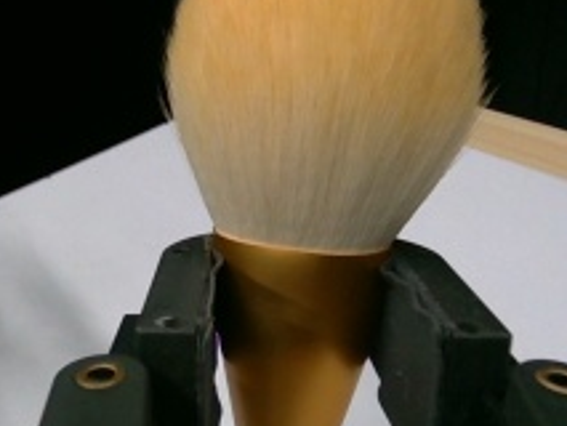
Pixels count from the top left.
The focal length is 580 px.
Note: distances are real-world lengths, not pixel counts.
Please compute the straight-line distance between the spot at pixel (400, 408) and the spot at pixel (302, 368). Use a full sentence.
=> Taking depth into account, the spot at pixel (400, 408) and the spot at pixel (302, 368) are 0.015 m apart.
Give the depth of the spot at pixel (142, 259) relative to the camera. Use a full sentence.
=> The camera is separated from the spot at pixel (142, 259) by 0.386 m.
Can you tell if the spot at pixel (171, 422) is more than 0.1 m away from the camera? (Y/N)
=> N
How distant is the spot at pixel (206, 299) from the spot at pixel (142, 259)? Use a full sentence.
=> The spot at pixel (142, 259) and the spot at pixel (206, 299) are 0.326 m apart.
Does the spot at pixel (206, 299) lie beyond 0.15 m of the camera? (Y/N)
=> N
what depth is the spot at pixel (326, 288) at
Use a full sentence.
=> Judging by eye, the spot at pixel (326, 288) is 0.079 m from the camera.
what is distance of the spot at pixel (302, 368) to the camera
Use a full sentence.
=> The distance from the camera to the spot at pixel (302, 368) is 0.083 m.
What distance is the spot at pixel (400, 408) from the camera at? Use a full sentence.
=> The z-distance from the camera to the spot at pixel (400, 408) is 0.082 m.
